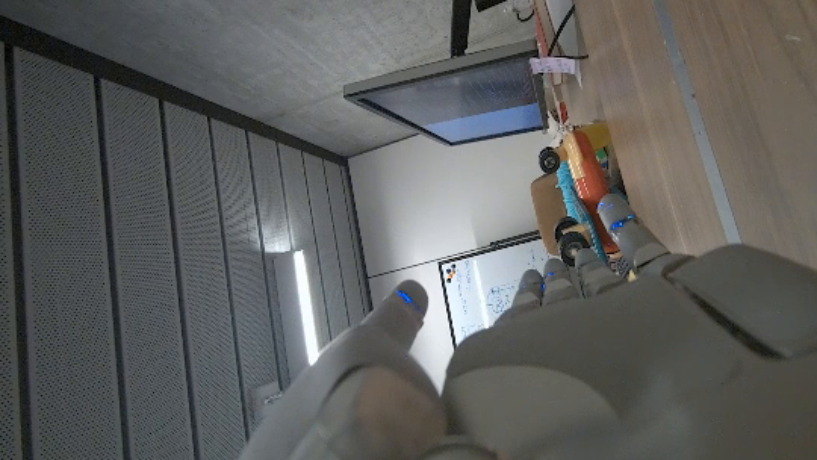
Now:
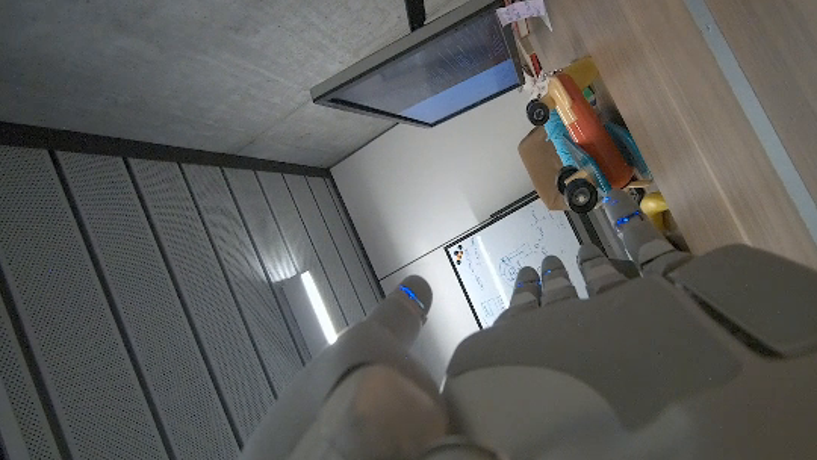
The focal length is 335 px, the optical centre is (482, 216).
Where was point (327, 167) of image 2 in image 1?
[346, 156]
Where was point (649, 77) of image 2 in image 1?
[650, 158]
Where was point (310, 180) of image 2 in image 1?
[327, 165]
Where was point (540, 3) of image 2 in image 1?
[572, 63]
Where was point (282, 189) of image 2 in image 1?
[298, 166]
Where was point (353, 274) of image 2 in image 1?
[344, 265]
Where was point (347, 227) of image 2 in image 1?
[350, 218]
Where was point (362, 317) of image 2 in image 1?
[346, 309]
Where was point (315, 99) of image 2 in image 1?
[347, 95]
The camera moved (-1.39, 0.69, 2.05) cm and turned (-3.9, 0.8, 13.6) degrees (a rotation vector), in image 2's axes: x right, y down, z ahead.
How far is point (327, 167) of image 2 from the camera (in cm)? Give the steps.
In image 1: (346, 156)
Lens distortion: small
Corrected for the turn = (346, 156) rotated by (3.9, -0.8, -13.6) degrees = (326, 167)
Parallax in x = 326 - 327 = -1 px, too small to triangulate
Estimated depth: about 254.8 cm
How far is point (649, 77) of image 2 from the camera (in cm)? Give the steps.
In image 1: (650, 158)
Lens distortion: small, but non-square pixels can throw off triangulation
Estimated depth: about 34.6 cm
